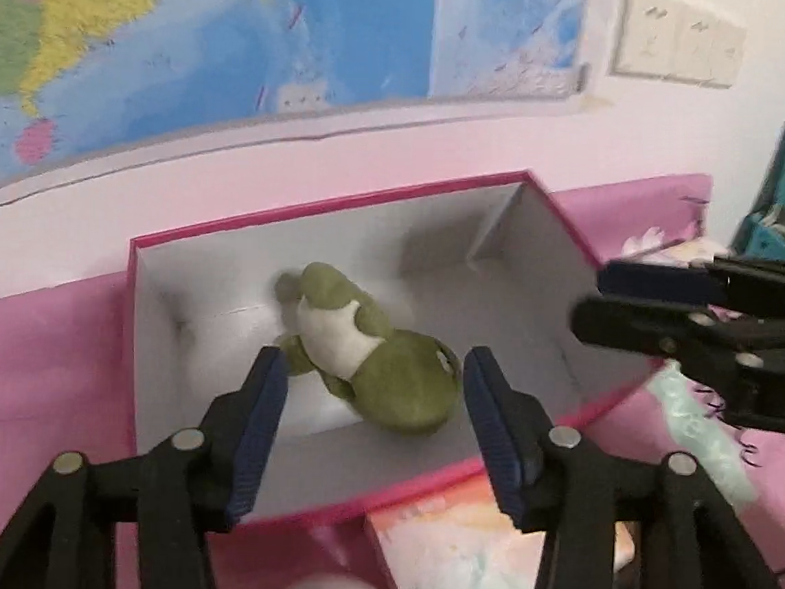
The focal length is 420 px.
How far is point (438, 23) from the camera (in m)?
0.24
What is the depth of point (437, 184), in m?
0.28
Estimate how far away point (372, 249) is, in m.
0.30
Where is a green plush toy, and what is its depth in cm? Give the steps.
Position in the image: (395, 376)
Edges: (297, 312), (454, 406)
Size in the image = √((454 − 297)² + (406 − 312)²) = 183 px
Actual size ≈ 10.8 cm
Distance = focal length × actual size / size in the image = 420 × 10.8 / 183 = 24.8 cm
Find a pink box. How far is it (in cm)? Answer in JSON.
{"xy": [464, 262], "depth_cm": 34.8}
